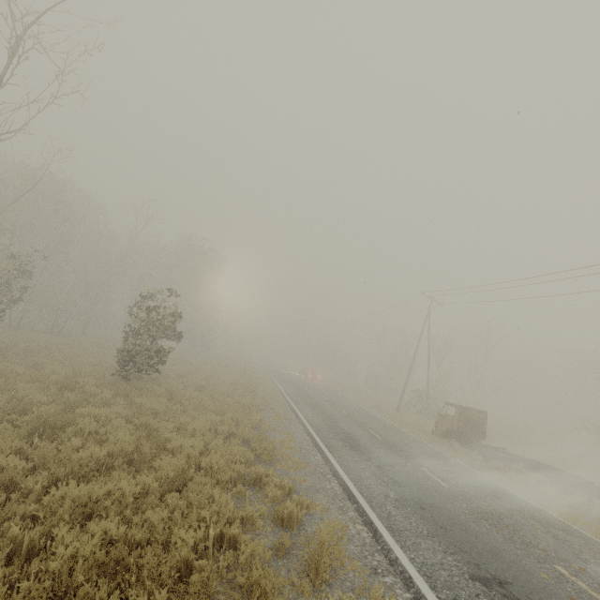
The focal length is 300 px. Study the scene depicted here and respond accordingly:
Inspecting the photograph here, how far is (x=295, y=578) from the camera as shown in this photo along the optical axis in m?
4.59

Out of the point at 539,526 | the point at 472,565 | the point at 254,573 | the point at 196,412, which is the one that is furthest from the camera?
the point at 196,412

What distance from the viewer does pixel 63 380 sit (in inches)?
441

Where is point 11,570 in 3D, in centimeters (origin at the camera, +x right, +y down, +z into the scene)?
(-342, 321, 356)

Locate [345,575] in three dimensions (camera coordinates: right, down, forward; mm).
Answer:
(757, 4579, 4992)

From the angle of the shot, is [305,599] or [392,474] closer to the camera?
[305,599]

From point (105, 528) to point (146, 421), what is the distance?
193 inches

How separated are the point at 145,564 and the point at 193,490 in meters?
2.02

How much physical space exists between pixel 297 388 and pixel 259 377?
4874 mm

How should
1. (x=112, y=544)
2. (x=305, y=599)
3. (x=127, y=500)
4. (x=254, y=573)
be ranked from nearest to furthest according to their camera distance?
(x=254, y=573)
(x=305, y=599)
(x=112, y=544)
(x=127, y=500)

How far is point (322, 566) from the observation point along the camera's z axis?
456cm

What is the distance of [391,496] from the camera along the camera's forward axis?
8.10 meters

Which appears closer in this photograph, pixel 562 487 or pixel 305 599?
pixel 305 599

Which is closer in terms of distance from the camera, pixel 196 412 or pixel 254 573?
pixel 254 573

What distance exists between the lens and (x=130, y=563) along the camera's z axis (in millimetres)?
4004

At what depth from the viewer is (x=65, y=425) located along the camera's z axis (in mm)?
8375

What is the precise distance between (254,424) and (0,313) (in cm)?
1399

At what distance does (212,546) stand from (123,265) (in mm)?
31818

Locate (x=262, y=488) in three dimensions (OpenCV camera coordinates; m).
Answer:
(-0.91, 4.51, 7.17)

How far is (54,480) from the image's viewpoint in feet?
18.6
